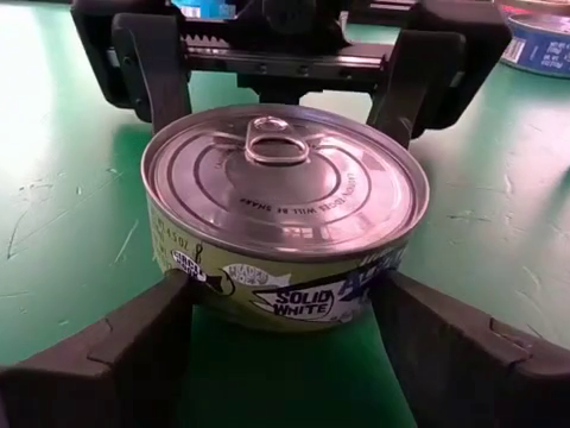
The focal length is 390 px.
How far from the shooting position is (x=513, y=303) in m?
0.13

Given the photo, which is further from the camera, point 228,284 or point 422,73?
point 422,73

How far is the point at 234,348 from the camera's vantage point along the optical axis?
0.10 metres

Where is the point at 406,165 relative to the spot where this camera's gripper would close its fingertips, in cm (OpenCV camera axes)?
(3.5, -3.4, 0.6)

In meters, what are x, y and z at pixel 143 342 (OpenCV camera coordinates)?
(-0.025, 0.023, 0.066)

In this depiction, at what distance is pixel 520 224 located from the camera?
0.16m

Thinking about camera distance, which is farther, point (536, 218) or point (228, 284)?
point (536, 218)

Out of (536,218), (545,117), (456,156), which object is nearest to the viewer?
(536,218)

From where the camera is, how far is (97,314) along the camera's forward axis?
3.98 inches

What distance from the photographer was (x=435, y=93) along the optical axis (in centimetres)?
16.7

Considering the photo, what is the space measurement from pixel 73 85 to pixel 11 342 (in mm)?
187

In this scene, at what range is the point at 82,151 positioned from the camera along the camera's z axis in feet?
0.55

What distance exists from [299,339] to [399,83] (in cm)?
11.2

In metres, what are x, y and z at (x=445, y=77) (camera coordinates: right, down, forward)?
(0.065, -0.055, 0.162)

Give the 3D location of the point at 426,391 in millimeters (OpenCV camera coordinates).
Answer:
(29, 37, 81)

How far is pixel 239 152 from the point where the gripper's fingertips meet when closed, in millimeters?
40

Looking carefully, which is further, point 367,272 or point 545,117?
point 545,117

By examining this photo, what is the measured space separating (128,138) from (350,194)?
0.418ft

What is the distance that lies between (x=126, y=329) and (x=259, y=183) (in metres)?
0.05

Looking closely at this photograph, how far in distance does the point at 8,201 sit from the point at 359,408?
137 mm

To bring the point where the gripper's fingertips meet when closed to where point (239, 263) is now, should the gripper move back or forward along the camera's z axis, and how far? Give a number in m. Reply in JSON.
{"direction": "back", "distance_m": 0.023}

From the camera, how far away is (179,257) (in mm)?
94

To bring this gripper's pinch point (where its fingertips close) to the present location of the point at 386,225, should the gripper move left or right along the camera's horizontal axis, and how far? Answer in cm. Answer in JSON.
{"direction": "right", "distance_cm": 2.5}

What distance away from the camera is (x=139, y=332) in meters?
0.07

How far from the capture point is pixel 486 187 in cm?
18.4

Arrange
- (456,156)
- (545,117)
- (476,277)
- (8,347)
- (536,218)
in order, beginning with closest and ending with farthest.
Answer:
(8,347) < (476,277) < (536,218) < (456,156) < (545,117)

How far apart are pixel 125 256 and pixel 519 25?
14.66 inches
